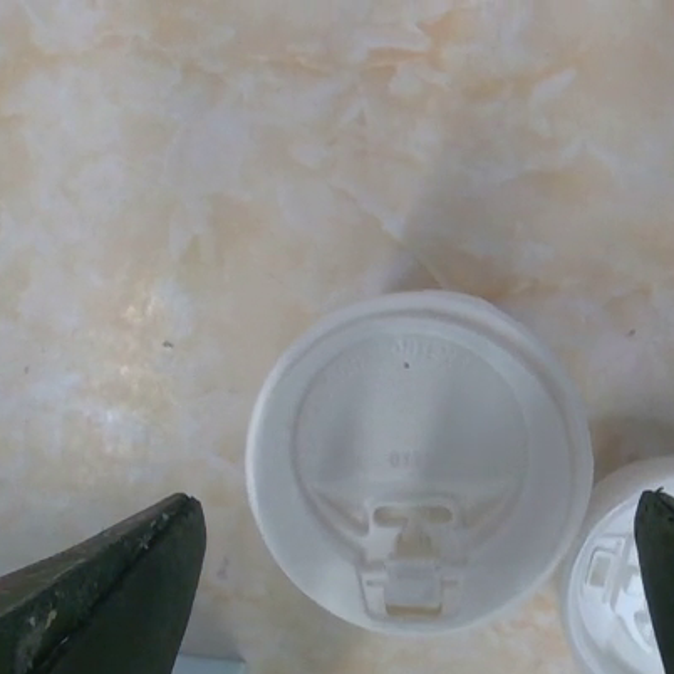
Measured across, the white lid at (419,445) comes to 0.09 m.
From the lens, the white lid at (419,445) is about 0.18 m away.
